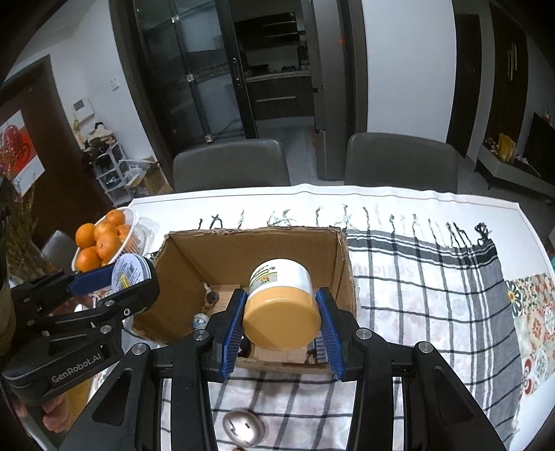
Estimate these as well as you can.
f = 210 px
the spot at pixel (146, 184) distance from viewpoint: 141.2 cm
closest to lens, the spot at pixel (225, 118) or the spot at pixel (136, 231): the spot at pixel (136, 231)
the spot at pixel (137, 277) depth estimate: 13.6 cm
